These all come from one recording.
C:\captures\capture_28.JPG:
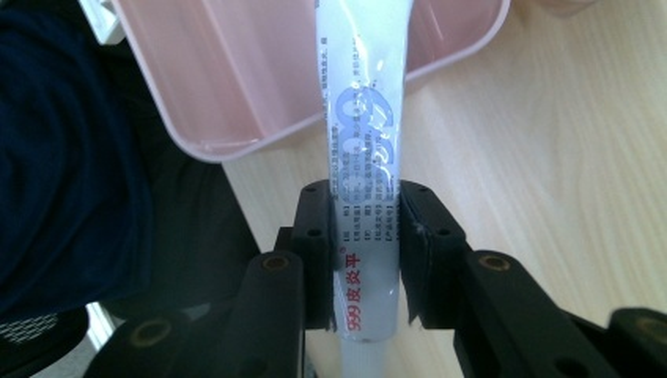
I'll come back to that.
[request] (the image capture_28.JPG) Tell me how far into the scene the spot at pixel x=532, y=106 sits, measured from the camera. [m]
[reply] 0.255 m.
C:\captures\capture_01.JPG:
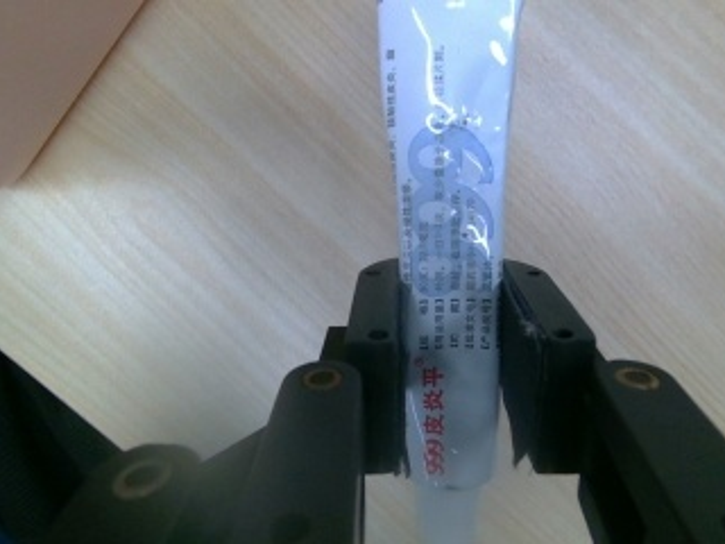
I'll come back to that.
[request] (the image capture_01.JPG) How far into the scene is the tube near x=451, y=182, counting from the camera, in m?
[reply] 0.087 m.
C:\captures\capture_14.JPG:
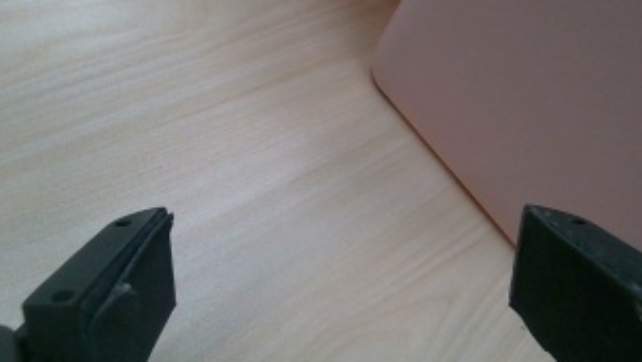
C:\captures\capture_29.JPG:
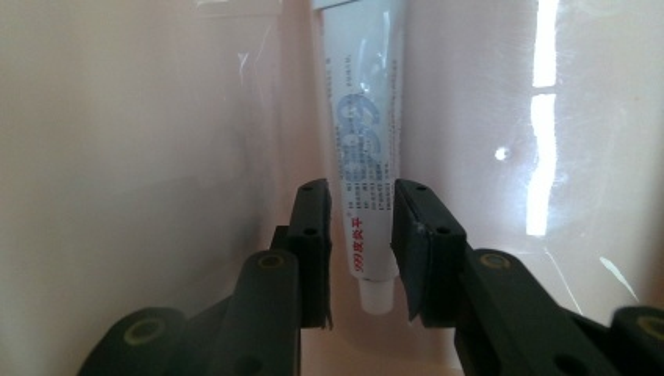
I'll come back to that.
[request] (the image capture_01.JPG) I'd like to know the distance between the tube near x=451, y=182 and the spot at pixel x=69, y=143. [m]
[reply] 0.123 m.
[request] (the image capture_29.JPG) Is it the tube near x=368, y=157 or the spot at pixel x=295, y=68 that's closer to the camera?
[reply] The tube near x=368, y=157.
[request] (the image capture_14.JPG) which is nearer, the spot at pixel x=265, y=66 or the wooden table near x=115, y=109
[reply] The wooden table near x=115, y=109.
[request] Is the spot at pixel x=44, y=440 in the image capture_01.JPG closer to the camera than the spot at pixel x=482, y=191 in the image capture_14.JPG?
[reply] No.
